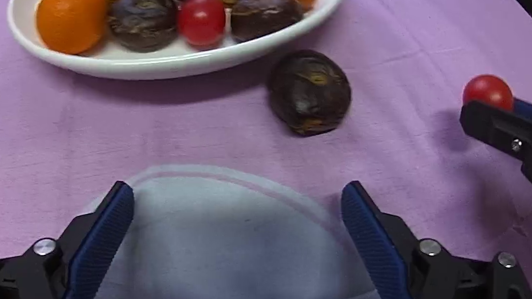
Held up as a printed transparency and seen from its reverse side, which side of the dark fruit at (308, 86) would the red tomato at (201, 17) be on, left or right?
Right.
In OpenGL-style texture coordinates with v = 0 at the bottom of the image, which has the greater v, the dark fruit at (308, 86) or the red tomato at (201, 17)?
The red tomato.
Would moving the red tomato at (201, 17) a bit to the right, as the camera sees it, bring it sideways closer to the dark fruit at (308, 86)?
Yes.
